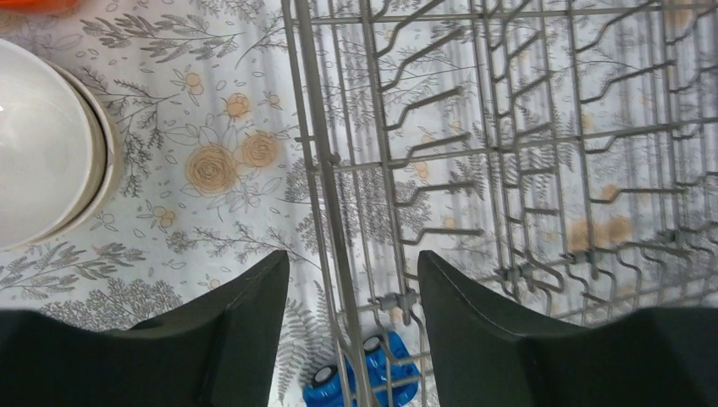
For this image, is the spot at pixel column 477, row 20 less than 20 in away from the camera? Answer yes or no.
Yes.
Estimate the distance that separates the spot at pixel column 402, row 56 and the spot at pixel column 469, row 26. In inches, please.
2.8 in.
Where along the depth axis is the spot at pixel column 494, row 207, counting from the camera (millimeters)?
348 mm.
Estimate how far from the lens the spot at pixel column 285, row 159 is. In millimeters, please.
304 mm.
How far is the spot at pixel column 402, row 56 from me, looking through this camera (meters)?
0.321 m.
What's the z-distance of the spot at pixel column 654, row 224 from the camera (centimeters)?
39.0 cm.
